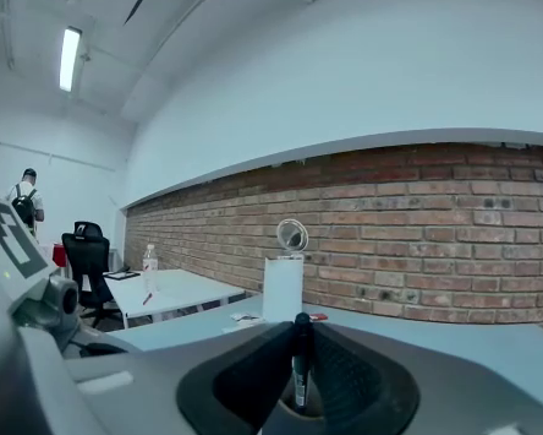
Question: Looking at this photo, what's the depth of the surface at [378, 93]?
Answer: 54.5 cm

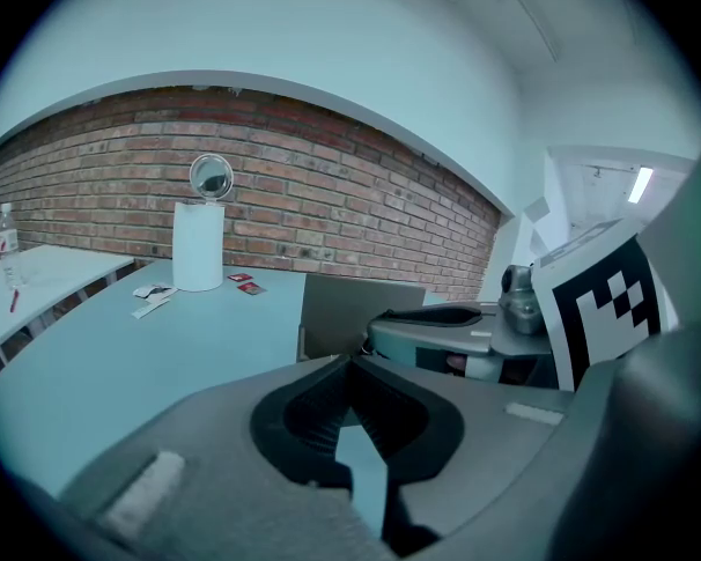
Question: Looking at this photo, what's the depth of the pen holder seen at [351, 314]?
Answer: 19.8 cm

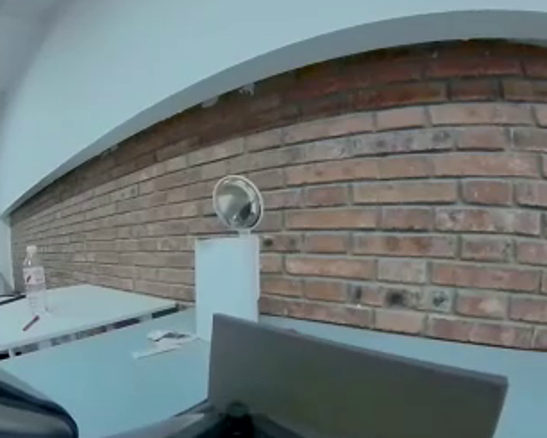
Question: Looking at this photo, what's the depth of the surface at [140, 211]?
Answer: 101.5 cm

